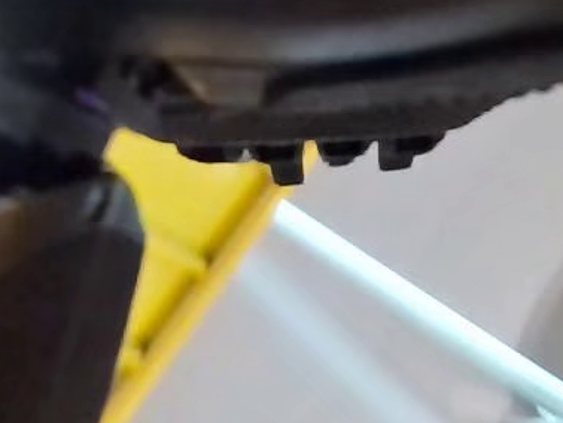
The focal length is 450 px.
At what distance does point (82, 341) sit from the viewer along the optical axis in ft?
0.217

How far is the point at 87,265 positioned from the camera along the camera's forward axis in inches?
2.52

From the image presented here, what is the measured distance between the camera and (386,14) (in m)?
0.051

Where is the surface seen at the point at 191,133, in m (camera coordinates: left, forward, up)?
(0.013, 0.064, 0.011)

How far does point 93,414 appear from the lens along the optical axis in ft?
0.236

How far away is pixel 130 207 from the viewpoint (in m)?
0.071

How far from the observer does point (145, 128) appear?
62mm

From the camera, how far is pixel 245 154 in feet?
0.374

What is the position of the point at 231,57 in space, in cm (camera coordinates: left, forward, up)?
(0.6, 5.4, 1.8)

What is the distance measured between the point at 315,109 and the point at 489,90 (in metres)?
0.022

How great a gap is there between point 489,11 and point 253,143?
0.034 m

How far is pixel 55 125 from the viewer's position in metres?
0.057

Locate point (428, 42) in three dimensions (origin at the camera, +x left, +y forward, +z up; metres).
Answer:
(-0.017, 0.053, 0.019)

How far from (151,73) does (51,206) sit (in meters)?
0.021

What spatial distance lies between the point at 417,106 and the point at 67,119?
1.85 inches

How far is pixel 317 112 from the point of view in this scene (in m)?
0.063
